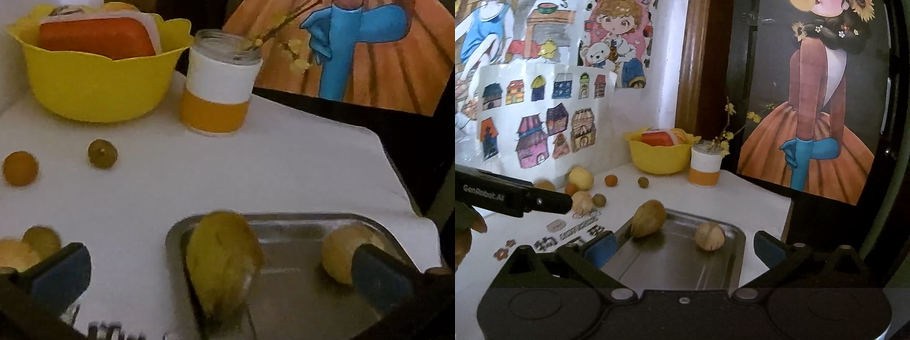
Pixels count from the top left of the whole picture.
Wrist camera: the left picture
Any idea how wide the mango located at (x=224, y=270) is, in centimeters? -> about 5.3 cm
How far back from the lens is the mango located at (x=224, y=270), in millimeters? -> about 254 mm
